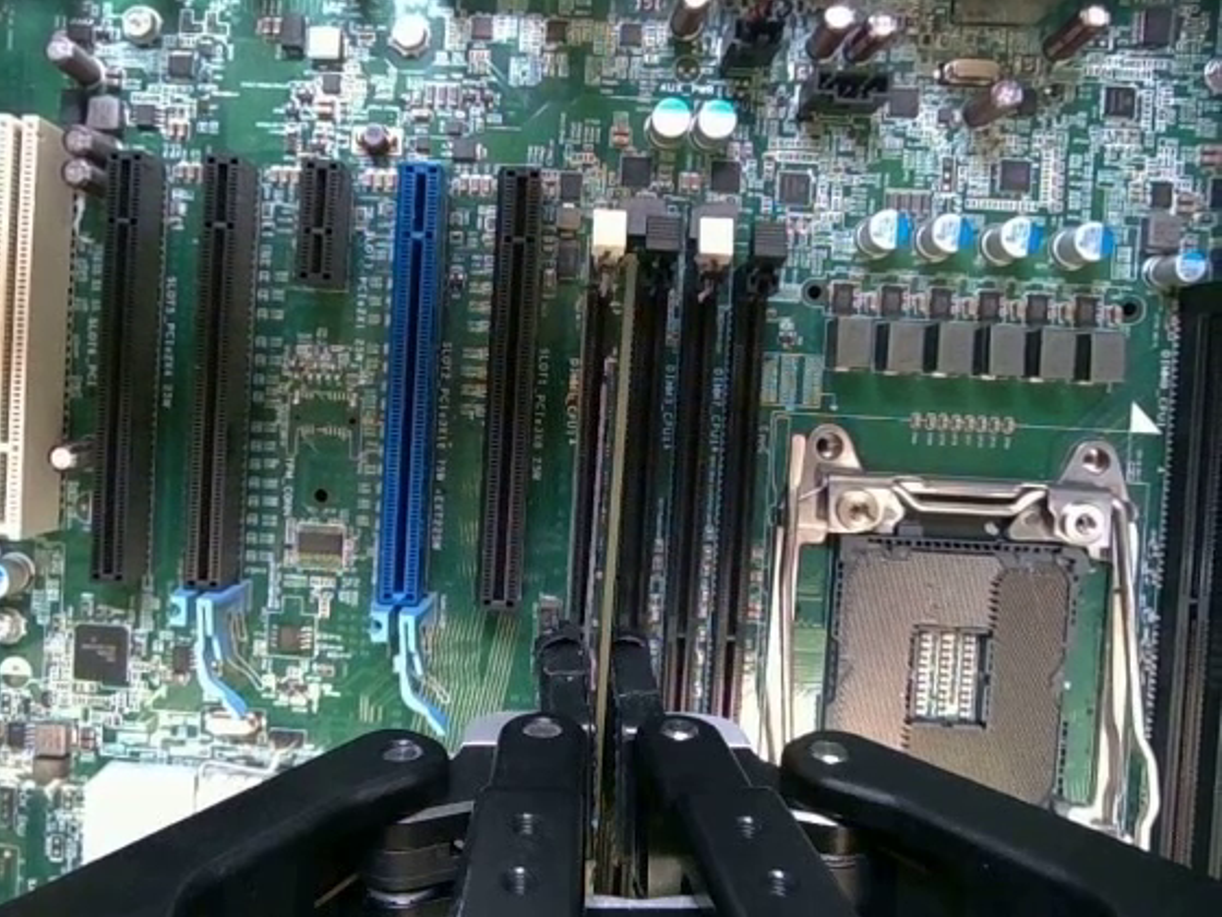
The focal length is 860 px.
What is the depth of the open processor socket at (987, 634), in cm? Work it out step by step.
True size ≈ 7.7 cm
Edges: (769, 621), (1137, 643)
Size in pixels = √((1137 − 769)² + (643 − 621)²) = 369 px
Depth = focal length × true size ÷ size in pixels = 860 × 7.7 ÷ 369 = 17.9 cm
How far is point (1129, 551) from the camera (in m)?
0.18
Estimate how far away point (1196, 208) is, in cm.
17.9
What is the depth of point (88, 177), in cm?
17.5
